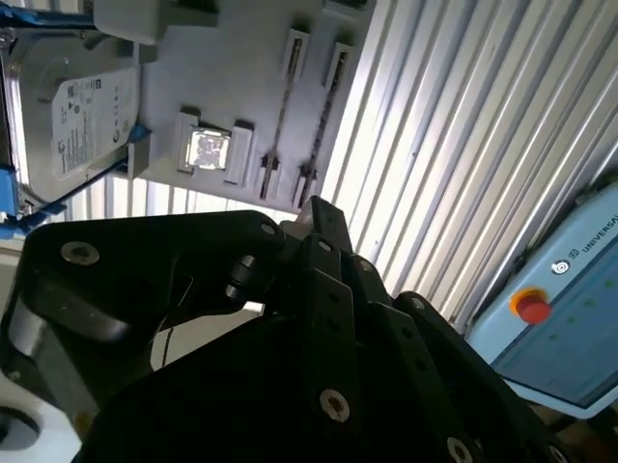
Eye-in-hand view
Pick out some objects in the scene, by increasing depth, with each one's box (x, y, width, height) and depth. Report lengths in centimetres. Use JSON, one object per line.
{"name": "silver hard drive", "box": [0, 29, 139, 186], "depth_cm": 22.6}
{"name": "square metal chip", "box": [186, 127, 45, 43], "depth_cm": 33.6}

